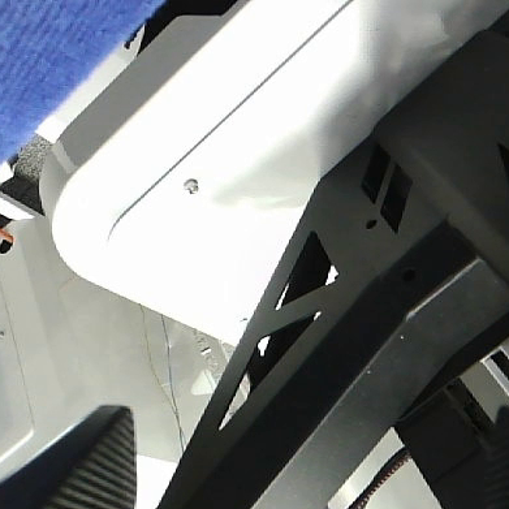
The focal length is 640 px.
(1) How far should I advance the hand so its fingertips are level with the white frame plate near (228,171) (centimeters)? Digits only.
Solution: 29.7
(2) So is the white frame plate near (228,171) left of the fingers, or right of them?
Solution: left
